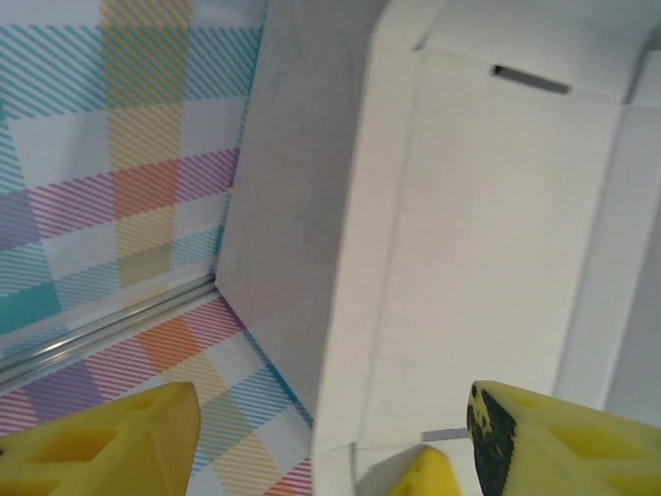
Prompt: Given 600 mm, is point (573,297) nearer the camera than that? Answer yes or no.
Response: Yes.

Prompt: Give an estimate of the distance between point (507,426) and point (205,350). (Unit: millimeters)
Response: 750 mm.

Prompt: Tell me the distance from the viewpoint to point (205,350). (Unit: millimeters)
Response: 759 mm.

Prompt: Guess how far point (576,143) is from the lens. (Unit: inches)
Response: 9.2 in.

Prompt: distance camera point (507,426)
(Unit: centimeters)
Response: 7.4 cm.

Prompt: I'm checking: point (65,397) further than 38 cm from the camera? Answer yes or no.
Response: Yes.

